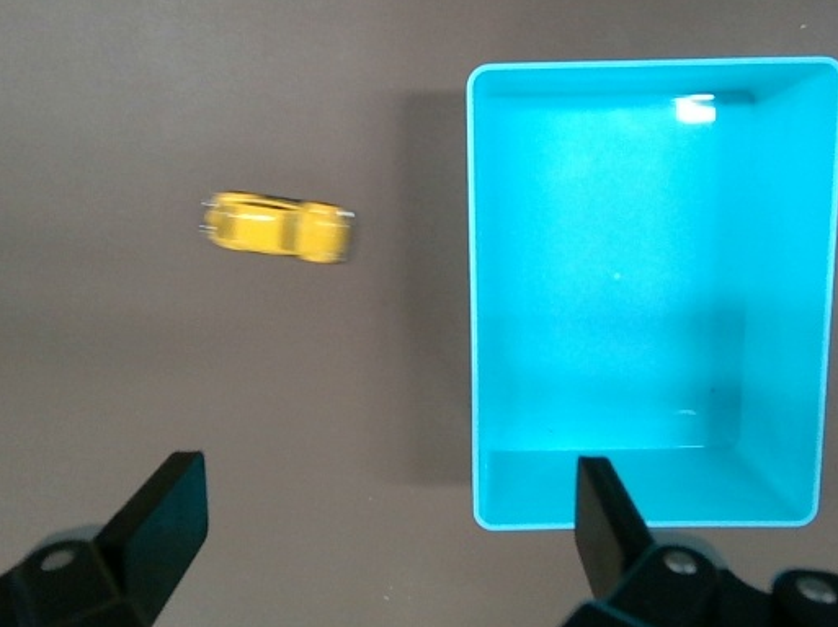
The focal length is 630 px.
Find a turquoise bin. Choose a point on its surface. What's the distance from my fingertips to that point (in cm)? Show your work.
Where the fingertips would meet: at (396, 471), depth: about 16.4 cm
Turquoise bin: at (654, 288), depth: about 51.9 cm
Forward = object depth - fingertip depth = 51.9 - 16.4 = 35.5 cm
Right of the fingertips: about 18.8 cm
Down from the fingertips: about -2.1 cm
Straight-line distance = sqrt(forward^2 + right^2 + down^2) = sqrt(35.5^2 + 18.8^2 + (-2.1)^2) = 40.2 cm
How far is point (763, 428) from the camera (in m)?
0.492
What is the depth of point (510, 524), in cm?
43.9
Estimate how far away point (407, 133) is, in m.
0.509
